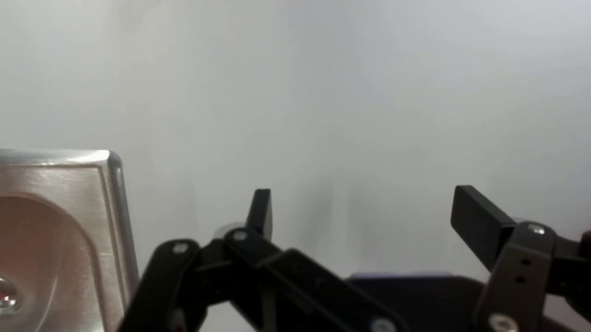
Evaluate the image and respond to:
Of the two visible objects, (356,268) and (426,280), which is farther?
(356,268)

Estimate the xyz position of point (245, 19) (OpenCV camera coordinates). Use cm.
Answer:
(-3.1, -8.9, 20.3)

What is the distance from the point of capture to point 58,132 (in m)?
0.227

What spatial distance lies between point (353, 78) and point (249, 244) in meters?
0.140

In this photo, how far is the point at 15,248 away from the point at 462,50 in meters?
0.395

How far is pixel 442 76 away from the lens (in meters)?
0.212

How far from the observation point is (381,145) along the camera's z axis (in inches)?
8.94

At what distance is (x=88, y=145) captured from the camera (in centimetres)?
23.0

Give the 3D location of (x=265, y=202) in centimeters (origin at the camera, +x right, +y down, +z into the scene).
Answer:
(-1.3, 1.5, 14.2)

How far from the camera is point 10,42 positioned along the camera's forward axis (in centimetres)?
20.9

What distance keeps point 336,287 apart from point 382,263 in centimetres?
18.7

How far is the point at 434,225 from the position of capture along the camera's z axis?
24.6 centimetres

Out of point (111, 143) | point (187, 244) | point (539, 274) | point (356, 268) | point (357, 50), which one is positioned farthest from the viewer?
point (356, 268)

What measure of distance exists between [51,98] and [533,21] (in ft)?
0.996

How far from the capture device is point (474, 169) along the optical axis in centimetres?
23.2

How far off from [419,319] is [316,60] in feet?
0.544

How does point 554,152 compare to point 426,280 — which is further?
point 554,152

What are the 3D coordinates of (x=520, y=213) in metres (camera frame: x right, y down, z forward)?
(0.159, 0.033, 0.242)

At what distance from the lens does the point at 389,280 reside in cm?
9.5

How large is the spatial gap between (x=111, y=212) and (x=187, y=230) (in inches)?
2.18

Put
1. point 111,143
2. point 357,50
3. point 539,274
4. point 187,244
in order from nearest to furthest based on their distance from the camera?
point 539,274 → point 187,244 → point 357,50 → point 111,143

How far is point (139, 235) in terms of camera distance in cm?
25.2

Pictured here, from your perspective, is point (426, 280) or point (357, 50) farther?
point (357, 50)
